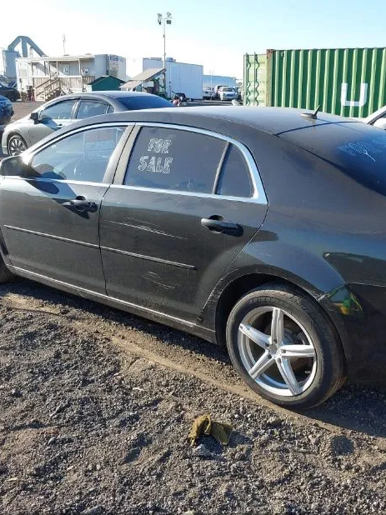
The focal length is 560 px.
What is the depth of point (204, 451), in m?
2.809
